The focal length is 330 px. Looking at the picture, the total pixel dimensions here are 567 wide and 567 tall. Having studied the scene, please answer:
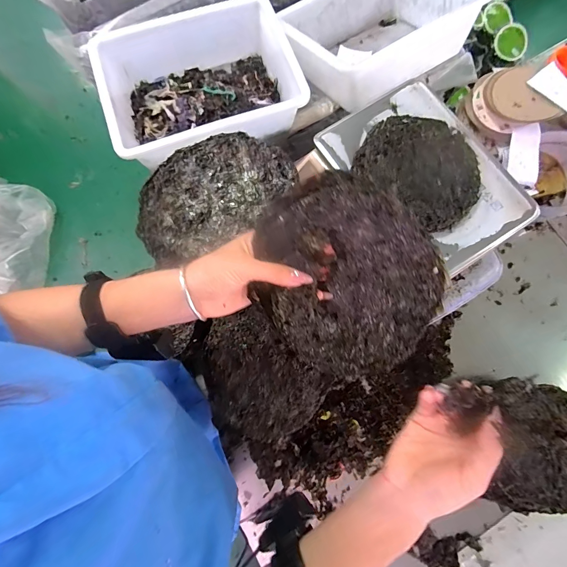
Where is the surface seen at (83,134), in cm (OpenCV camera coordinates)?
(-92.8, -69.2, 153.0)

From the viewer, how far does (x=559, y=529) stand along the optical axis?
0.66 m

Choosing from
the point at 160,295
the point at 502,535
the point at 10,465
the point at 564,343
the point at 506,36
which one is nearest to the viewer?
the point at 10,465

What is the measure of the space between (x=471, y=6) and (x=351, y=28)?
253mm

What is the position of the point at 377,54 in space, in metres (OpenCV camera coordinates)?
(0.168, -0.408, 0.587)

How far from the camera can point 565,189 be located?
0.81 metres

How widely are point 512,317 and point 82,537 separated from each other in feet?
2.86

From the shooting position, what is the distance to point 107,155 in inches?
60.61

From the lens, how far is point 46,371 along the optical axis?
9.29 inches

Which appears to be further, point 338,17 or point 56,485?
point 338,17

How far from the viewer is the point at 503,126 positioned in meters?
0.72

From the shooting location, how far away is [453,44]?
673 millimetres

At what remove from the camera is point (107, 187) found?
1525 millimetres

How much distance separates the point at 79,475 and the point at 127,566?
62mm

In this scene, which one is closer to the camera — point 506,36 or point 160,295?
point 160,295

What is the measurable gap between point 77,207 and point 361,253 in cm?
160.6

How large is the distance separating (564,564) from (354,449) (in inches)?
17.36

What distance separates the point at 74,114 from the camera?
1560 millimetres

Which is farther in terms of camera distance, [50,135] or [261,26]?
[50,135]

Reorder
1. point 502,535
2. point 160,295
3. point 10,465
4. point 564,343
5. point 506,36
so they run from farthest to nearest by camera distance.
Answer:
point 506,36 → point 564,343 → point 502,535 → point 160,295 → point 10,465

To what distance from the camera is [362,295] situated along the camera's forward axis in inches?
13.95

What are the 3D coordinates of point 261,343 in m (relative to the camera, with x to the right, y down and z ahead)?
(-0.033, 0.087, 0.484)

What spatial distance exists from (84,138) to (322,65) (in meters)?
1.38
